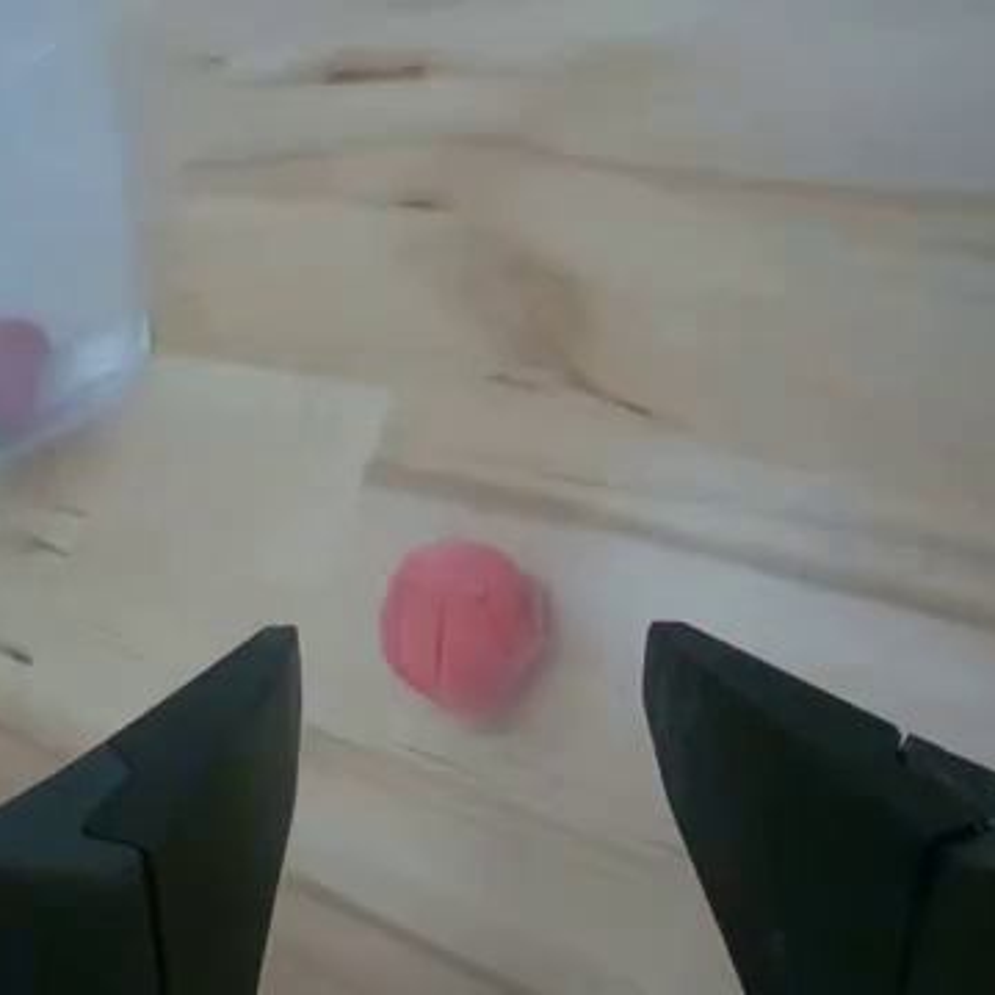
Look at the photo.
Distance from the end of the fingers to the pink ball at [462, 609], please. A rough figure will do. around 2 inches
